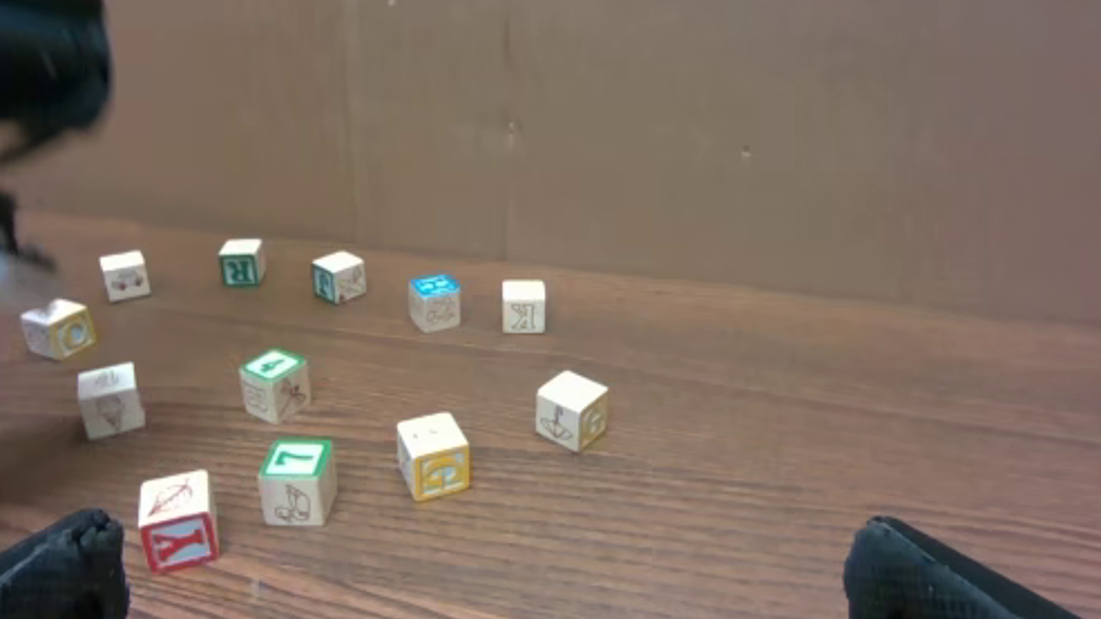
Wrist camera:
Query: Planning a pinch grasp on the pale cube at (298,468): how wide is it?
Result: About 3.6 cm.
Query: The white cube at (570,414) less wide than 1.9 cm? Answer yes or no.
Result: No.
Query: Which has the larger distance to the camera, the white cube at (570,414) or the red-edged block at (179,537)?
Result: The white cube.
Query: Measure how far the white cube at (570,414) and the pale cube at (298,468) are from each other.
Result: About 14.5 cm.
